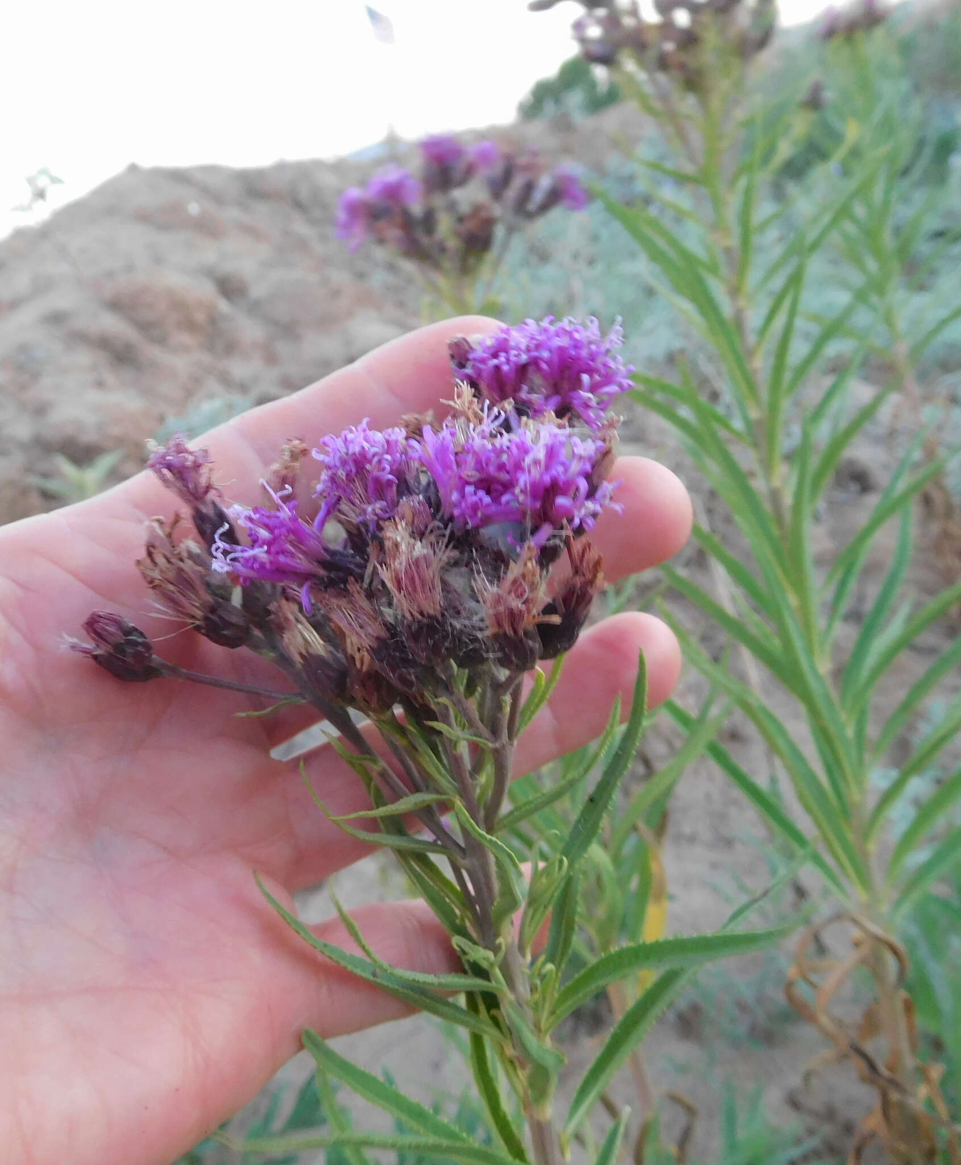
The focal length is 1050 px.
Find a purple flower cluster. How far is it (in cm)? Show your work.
Pixel: (404, 534)
Edges: (102, 664), (609, 441)
Size in pixels = √((609 − 102)² + (664 − 441)²) = 554 px
Real size ≈ 8.3 cm
Distance = focal length × real size / size in pixels = 1050 × 8.3 / 554 = 15.7 cm
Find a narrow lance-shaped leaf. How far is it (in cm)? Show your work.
Pixel: (392, 976)
Edges: (256, 881), (501, 1037)
Size in pixels = √((501 − 256)² + (1037 − 881)²) = 290 px
Real size ≈ 4.3 cm
Distance = focal length × real size / size in pixels = 1050 × 4.3 / 290 = 15.6 cm
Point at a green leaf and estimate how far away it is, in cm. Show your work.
Pixel: (790, 757)
Edges: (662, 608), (864, 883)
Size in pixels = √((864 − 662)² + (883 − 608)²) = 341 px
Real size ≈ 6.8 cm
Distance = focal length × real size / size in pixels = 1050 × 6.8 / 341 = 20.9 cm
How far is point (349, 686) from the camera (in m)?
0.15
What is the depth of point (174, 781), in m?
0.19
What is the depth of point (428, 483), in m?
0.16
